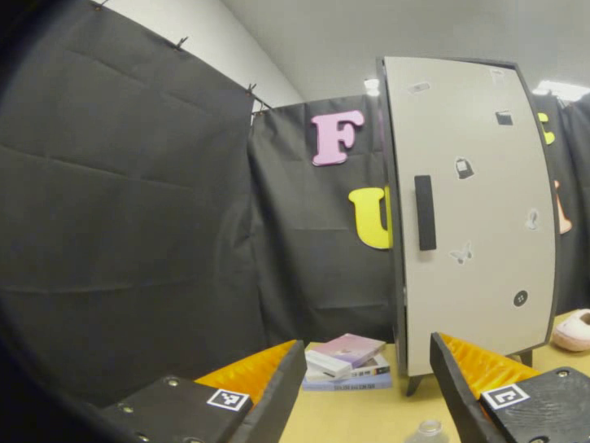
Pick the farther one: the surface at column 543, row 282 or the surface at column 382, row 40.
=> The surface at column 382, row 40 is further.
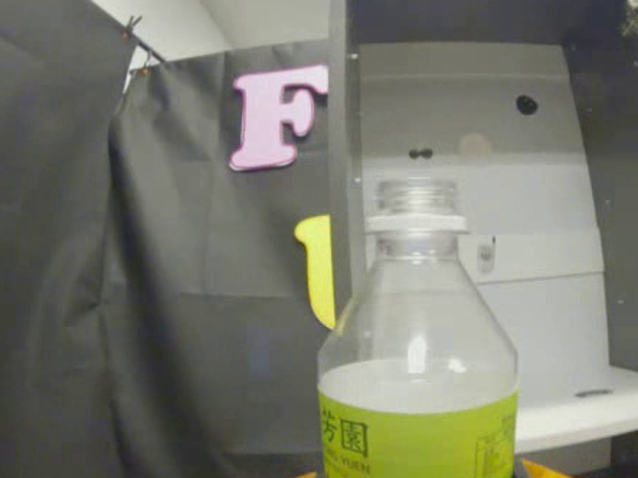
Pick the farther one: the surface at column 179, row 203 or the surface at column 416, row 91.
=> The surface at column 179, row 203 is further.
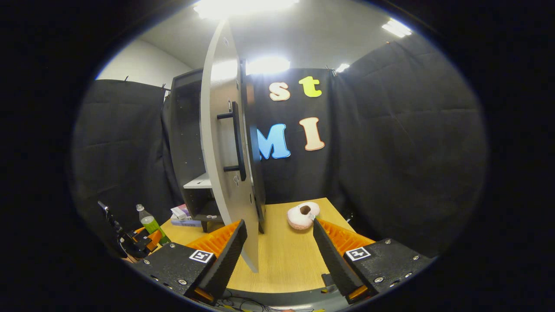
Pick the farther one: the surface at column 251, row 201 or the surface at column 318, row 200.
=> The surface at column 318, row 200 is further.
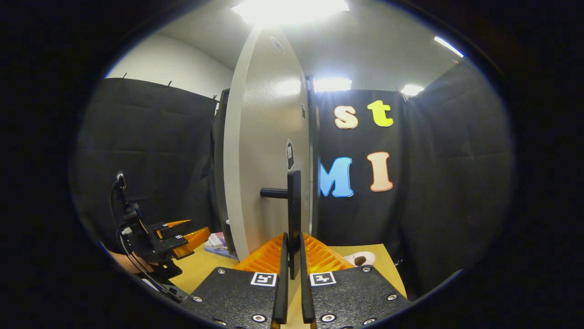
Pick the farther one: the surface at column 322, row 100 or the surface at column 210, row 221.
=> The surface at column 322, row 100 is further.
